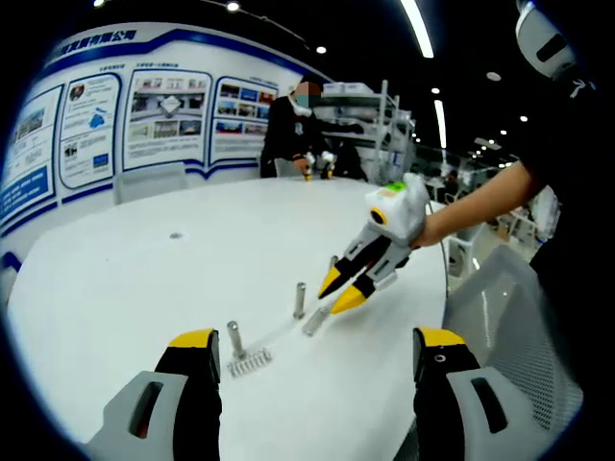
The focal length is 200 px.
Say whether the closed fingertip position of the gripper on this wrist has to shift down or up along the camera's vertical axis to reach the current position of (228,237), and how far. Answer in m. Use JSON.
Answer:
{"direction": "up", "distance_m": 0.053}

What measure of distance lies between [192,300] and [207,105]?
2.32 meters

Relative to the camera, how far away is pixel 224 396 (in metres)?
0.15

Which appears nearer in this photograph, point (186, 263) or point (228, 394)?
point (228, 394)

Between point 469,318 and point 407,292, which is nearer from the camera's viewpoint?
point 469,318

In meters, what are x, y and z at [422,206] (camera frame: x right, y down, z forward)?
(0.130, -0.035, 0.217)

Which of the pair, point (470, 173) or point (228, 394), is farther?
point (470, 173)

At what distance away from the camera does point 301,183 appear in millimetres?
1287

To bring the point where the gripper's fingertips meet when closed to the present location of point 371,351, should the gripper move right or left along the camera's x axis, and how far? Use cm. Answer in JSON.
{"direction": "right", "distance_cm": 7.4}

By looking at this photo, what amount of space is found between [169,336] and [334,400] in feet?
0.73

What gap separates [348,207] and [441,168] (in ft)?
17.08

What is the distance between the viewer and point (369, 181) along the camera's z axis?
2473 mm

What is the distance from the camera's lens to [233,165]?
2.33 meters

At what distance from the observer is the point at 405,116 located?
9.141 ft

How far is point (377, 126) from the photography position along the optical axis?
2.19 meters

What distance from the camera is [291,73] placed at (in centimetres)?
237.5

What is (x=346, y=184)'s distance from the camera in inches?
59.43

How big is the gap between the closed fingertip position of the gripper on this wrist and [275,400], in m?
0.13

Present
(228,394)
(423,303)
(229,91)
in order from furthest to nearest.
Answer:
1. (229,91)
2. (423,303)
3. (228,394)

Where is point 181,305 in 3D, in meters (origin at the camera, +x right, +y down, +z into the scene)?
(-0.204, 0.109, 0.254)

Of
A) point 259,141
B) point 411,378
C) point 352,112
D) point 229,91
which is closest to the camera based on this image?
point 411,378

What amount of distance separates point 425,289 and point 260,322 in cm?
32.4

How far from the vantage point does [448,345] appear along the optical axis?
2.84 inches

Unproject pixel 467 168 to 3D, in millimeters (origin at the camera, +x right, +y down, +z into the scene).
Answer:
(4210, -1825, 4170)

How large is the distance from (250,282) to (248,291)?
0.02m

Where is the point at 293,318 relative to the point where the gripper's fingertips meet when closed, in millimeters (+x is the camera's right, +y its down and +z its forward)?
(-32, 62, 163)

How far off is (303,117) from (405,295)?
157.4cm
